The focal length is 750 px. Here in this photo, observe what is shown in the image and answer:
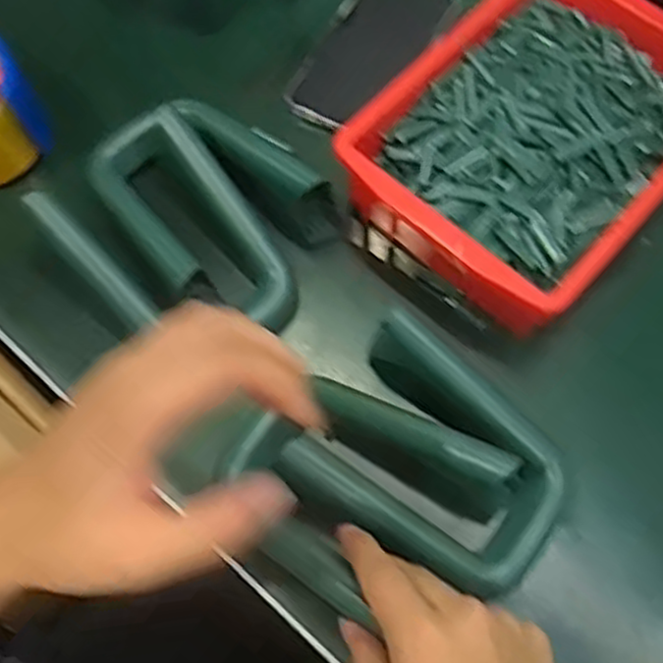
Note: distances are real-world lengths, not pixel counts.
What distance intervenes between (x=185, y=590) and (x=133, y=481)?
423mm

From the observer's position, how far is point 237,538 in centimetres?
30.2

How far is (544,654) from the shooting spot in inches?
13.67

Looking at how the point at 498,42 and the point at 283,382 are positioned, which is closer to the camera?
the point at 283,382

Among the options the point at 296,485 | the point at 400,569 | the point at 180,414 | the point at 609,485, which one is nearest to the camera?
the point at 180,414

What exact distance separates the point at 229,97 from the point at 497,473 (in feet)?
1.216

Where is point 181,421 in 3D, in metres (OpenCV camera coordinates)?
(-0.058, 0.035, 0.293)

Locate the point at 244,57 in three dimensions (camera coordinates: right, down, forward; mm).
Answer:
(-71, -223, 619)

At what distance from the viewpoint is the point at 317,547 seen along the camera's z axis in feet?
1.413

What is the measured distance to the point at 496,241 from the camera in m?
0.490

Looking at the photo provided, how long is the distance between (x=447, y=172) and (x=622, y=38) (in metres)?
0.182

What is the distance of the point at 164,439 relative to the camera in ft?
0.961

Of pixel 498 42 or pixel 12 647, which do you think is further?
pixel 12 647

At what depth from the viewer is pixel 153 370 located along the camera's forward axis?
0.306m

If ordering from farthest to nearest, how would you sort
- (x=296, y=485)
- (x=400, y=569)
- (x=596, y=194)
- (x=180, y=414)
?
(x=596, y=194) > (x=296, y=485) > (x=400, y=569) > (x=180, y=414)

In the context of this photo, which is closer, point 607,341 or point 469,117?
point 469,117

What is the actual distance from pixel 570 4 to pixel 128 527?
48.5 cm

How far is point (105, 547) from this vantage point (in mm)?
287

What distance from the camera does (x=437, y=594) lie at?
1.146 ft

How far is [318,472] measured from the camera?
44.0cm

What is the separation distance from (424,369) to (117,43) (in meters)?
0.363

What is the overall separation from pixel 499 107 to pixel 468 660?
35.8cm

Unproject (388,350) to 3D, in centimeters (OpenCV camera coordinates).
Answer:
(3.8, 1.2, 49.9)
